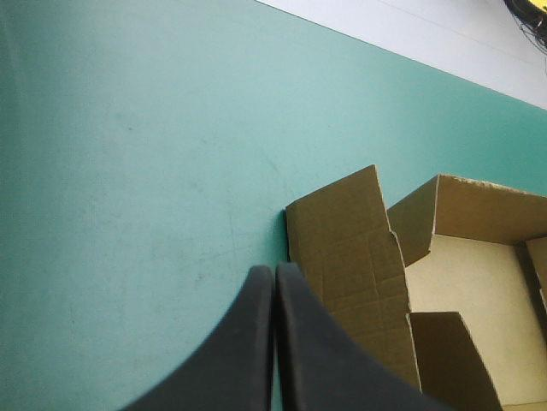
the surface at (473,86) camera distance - 76.8 cm.
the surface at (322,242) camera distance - 35.0 cm.
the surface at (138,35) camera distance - 44.1 cm.
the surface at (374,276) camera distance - 30.0 cm.
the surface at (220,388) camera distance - 6.3 cm.
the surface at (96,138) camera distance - 35.9 cm.
